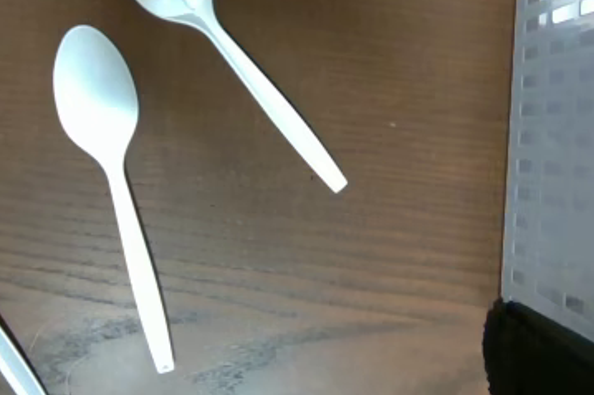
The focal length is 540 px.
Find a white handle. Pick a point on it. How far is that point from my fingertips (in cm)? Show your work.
Where the fingertips would meet: pixel (222, 331), depth ≈ 9.5 cm
White handle: pixel (133, 242), depth ≈ 25.5 cm
Ahead = object depth - fingertip depth = 25.5 - 9.5 = 16.0 cm
Right of the fingertips ≈ -4.4 cm
Down from the fingertips ≈ 1.4 cm
Total distance = sqrt(ahead^2 + right^2 + down^2) = sqrt(16.0^2 + (-4.4)^2 + 1.4^2) = 16.7 cm
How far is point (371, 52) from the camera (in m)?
0.264
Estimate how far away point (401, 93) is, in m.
0.266
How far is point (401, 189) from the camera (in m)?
0.266
